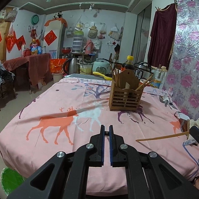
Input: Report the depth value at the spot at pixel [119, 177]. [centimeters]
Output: 17.0 cm.
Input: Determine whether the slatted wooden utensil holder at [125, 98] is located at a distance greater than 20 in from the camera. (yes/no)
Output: No
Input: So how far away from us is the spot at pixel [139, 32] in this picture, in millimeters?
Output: Depth: 1870 mm.
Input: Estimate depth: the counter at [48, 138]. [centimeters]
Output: It's about 25.6 cm away.
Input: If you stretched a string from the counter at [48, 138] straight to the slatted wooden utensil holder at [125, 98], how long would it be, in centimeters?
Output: About 35.9 cm.
